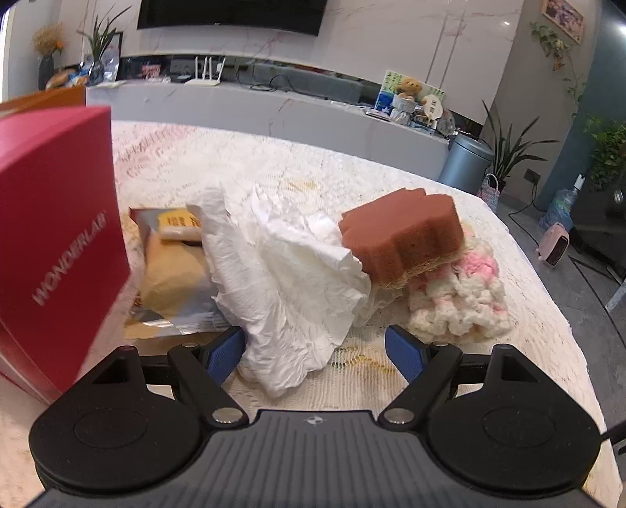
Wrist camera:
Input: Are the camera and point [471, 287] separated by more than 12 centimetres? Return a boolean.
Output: True
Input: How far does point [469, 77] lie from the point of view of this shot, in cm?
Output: 129.5 centimetres, roughly.
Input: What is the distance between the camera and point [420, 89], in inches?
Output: About 53.2 inches.
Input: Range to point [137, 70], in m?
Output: It's 1.347 metres away.
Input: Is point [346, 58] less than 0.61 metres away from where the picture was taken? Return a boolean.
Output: False
